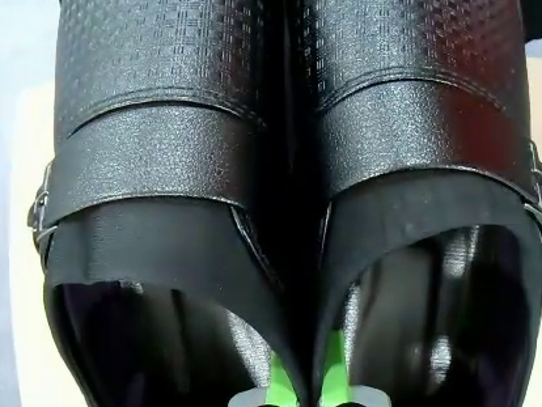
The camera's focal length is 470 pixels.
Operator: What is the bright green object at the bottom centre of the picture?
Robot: The gripper's fingertips
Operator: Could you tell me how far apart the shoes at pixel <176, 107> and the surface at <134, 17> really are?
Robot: Estimated: 30 mm.
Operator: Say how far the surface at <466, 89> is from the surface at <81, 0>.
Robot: About 110 mm apart.
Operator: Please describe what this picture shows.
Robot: The picture shows a close view of a pair of black shoes with textured uppers, straps and buckles, with a gripper's green fingertips at the bottom where the shoes meet.
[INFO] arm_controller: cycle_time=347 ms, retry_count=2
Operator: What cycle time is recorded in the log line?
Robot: The recorded cycle time is 347 ms.
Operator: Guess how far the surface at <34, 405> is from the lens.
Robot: I'd say 277 mm.
